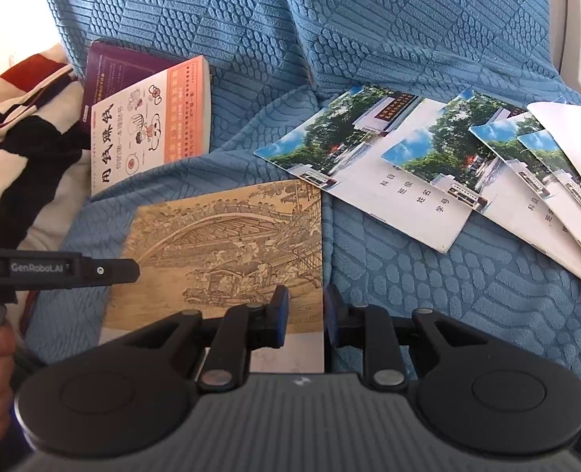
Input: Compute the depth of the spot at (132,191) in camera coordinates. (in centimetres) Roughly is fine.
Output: I'd estimate 32 centimetres.
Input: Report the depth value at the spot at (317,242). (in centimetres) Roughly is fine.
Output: About 20 centimetres.
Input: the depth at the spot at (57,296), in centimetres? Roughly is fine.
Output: About 25 centimetres.
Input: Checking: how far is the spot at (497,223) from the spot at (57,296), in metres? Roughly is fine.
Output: My estimate is 0.42 metres.
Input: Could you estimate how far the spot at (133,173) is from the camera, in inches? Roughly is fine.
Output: It's about 13 inches away.
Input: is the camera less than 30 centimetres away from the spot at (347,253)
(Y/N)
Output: Y
